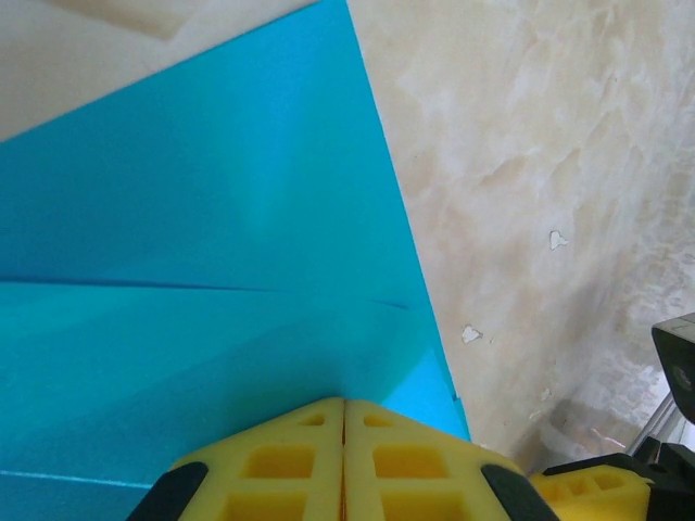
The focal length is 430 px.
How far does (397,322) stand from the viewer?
0.098 metres

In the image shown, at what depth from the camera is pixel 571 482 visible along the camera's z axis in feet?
0.587

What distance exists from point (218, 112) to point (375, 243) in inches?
1.58

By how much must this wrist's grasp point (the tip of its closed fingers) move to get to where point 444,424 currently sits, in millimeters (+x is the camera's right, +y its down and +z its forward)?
(30, 13, 31)

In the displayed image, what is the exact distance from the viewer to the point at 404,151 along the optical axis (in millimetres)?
88

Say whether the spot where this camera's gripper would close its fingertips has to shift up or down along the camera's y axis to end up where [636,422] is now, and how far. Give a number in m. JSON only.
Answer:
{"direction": "down", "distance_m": 0.096}

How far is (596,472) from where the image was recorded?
0.179 metres

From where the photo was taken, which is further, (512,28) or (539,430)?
(539,430)

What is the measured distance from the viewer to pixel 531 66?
110 mm

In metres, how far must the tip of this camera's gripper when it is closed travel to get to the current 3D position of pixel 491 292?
0.061

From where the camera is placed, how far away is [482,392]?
0.461 ft

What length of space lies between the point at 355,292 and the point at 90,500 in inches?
2.23

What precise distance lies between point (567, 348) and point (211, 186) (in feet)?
0.579

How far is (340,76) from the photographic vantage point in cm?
7.1

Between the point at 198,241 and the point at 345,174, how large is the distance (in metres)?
0.029

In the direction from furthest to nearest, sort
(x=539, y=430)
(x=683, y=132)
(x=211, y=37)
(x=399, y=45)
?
(x=683, y=132)
(x=539, y=430)
(x=399, y=45)
(x=211, y=37)

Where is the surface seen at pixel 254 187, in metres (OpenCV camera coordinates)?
(-0.013, -0.012, 0.067)

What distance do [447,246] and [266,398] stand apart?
0.056m

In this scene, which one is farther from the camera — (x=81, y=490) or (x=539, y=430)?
(x=539, y=430)

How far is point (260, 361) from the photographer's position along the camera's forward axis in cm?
7.8

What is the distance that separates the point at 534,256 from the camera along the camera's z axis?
0.460 feet

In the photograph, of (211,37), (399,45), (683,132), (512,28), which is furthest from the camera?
(683,132)

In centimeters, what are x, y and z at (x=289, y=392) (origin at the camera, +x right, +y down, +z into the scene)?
(-1.0, 2.5, 8.4)

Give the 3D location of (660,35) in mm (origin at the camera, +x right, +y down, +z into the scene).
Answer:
(124, -89, 164)

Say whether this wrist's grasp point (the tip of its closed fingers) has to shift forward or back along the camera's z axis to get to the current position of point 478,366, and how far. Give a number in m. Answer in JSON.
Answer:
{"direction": "forward", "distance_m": 0.040}

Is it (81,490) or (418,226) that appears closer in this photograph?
(81,490)

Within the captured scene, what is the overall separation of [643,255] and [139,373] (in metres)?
0.256
